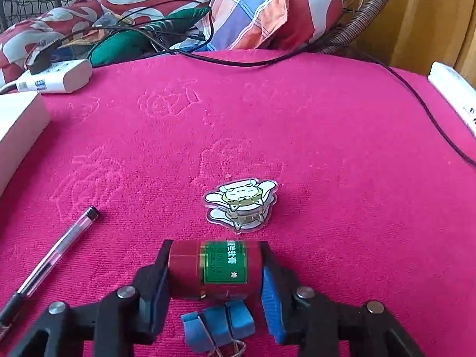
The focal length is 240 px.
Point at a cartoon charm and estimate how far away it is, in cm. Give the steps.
Pixel: (241, 205)
Edges: (207, 211), (276, 200)
Apparent span = sqrt((276 - 207)^2 + (211 - 200)^2) = 70 px
Real span: about 4.1 cm
Depth = focal length * real span / apparent span = 240 * 4.1 / 70 = 14.1 cm
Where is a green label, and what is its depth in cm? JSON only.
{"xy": [216, 268], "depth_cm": 9.8}
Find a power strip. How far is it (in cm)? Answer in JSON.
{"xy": [54, 80], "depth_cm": 22.7}
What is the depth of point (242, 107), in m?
0.205
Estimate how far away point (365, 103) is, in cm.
20.7
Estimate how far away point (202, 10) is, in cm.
45.6
